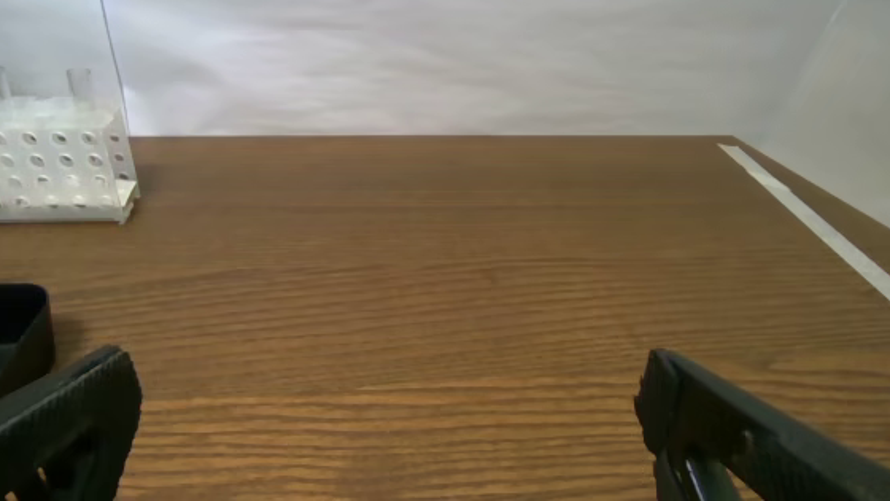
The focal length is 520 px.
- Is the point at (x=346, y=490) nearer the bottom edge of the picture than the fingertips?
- Yes.
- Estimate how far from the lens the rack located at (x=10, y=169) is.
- The z-distance from the camera to the rack located at (x=10, y=169) is 0.406m.
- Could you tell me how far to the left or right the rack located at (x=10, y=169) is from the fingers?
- The lateral move that lines the hand up with the rack located at (x=10, y=169) is 0.302m to the left.
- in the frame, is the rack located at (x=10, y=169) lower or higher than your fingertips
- In the frame, the rack located at (x=10, y=169) appears higher than the fingertips.
